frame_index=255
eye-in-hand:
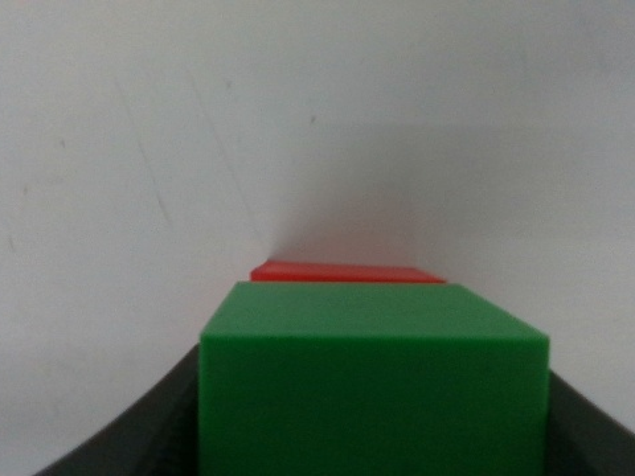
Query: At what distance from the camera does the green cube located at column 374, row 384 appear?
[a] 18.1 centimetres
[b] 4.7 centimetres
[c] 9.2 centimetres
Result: c
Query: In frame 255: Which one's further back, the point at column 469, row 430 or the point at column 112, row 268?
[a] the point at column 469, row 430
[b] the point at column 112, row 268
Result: b
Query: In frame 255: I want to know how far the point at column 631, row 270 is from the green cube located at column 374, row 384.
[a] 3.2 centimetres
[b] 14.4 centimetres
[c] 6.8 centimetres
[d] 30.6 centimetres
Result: b
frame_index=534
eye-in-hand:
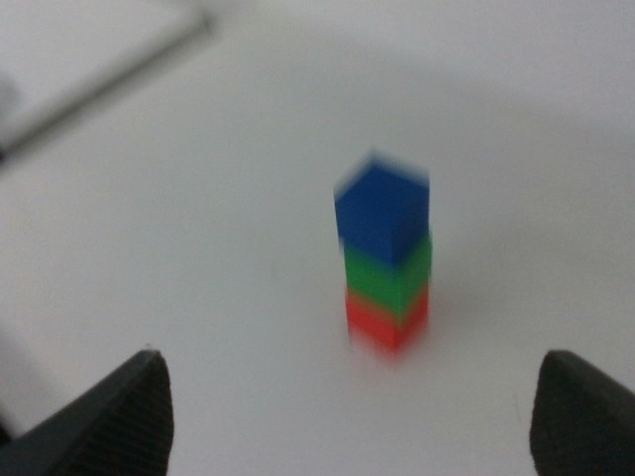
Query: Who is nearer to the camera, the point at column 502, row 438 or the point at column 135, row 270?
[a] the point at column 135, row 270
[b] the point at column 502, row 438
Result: b
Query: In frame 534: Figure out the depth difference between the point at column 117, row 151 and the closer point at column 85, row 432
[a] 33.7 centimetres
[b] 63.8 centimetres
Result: b
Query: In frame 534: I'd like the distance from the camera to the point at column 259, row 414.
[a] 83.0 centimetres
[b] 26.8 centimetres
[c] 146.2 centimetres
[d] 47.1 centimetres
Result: d
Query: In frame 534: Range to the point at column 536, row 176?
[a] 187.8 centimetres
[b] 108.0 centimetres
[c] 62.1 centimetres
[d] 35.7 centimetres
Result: c
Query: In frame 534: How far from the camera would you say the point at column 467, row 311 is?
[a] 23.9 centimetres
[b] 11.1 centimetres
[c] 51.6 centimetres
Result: c
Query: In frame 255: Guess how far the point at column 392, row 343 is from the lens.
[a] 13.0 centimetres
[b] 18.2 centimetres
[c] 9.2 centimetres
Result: c
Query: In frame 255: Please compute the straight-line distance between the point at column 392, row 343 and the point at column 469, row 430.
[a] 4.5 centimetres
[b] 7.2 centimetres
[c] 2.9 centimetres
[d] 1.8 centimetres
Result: d
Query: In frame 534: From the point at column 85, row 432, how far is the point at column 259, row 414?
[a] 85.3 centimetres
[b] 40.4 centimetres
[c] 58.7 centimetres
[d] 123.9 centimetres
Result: b
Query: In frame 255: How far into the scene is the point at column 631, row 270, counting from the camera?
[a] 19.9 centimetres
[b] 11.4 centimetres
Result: a
